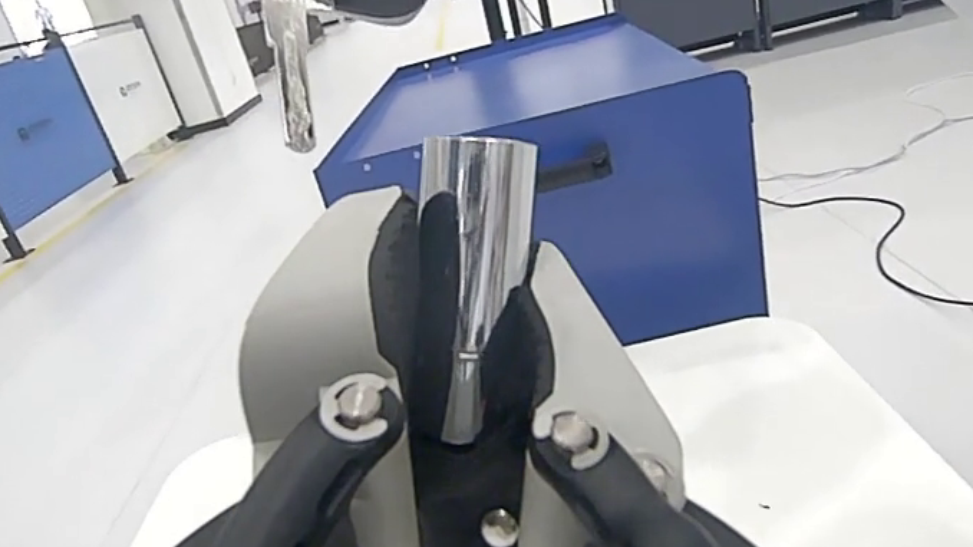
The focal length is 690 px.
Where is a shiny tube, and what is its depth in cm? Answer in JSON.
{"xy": [472, 184], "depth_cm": 11.6}
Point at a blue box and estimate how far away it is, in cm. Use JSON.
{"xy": [645, 141], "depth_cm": 62.5}
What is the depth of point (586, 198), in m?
0.65
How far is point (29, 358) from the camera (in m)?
2.56
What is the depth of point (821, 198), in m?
2.18
